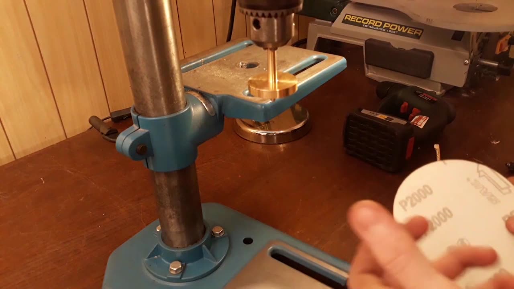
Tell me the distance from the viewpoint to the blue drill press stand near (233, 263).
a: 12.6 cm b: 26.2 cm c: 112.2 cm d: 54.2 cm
d
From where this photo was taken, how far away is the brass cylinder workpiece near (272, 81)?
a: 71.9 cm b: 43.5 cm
b
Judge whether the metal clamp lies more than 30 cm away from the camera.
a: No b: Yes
b
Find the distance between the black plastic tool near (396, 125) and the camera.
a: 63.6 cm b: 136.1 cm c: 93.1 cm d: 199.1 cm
a
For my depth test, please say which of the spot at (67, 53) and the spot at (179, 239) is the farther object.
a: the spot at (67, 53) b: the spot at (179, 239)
a
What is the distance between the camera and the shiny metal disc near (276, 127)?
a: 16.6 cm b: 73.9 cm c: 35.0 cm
b
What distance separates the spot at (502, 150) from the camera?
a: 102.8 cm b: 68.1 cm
b
